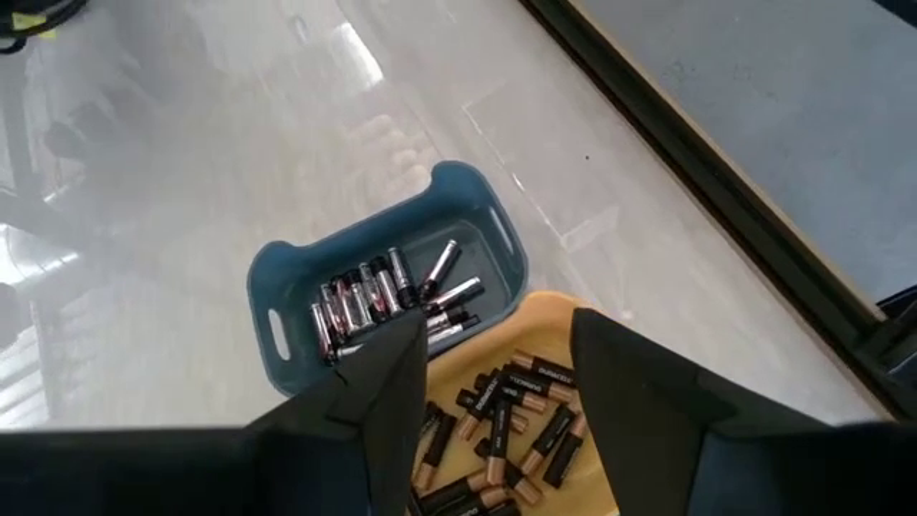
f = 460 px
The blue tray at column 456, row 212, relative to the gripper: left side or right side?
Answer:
left
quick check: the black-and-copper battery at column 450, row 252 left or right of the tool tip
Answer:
left
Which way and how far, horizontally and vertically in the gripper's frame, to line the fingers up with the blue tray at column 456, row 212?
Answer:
1.0 centimeters to the left, 2.7 centimeters down
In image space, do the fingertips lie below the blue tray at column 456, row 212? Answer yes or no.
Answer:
yes
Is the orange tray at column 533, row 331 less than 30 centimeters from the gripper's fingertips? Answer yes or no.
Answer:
yes
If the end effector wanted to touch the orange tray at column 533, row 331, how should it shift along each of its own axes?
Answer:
3.6 centimeters to the right, 8.4 centimeters down, 15.1 centimeters forward
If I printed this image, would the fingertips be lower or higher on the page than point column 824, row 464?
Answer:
higher
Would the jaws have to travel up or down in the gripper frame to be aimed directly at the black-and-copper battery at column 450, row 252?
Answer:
down
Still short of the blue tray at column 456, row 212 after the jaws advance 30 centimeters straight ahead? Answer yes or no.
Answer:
no
